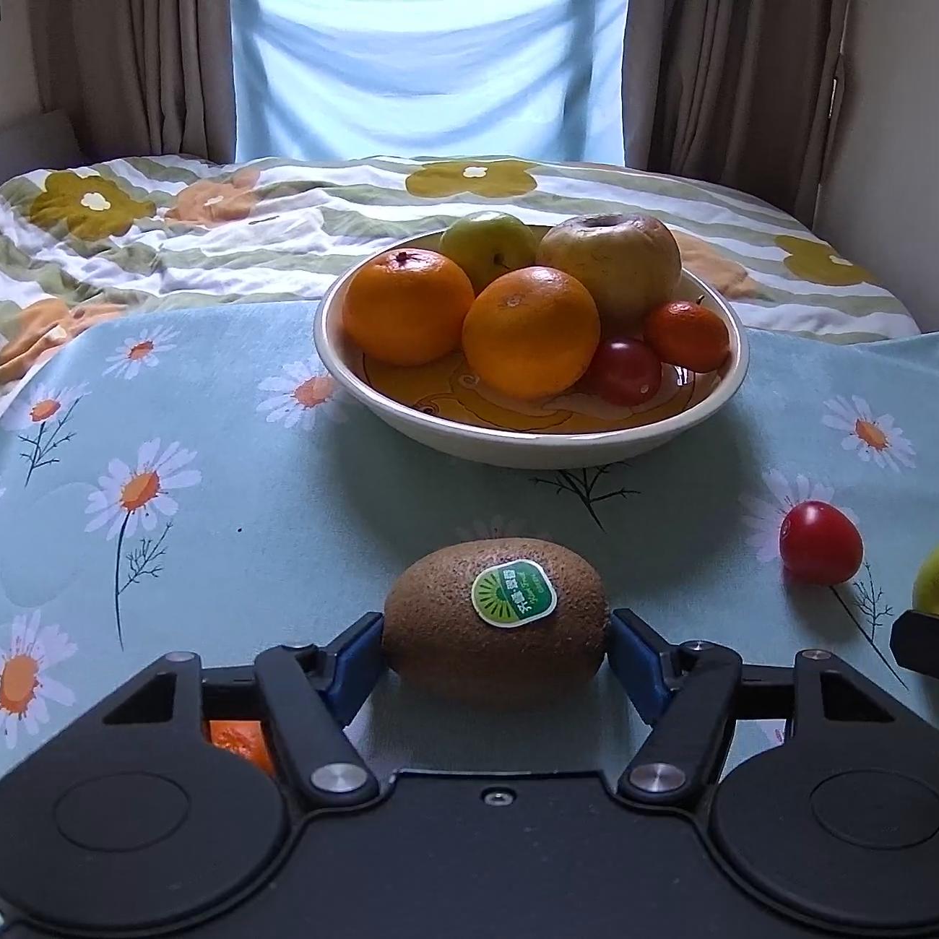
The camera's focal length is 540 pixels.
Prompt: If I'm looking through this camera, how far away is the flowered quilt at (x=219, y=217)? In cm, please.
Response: 90.7 cm

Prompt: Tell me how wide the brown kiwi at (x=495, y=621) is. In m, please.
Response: 0.057 m

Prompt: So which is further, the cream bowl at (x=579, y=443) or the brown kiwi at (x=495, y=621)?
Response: the cream bowl

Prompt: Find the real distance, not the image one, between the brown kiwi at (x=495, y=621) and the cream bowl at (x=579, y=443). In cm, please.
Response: 7.2 cm

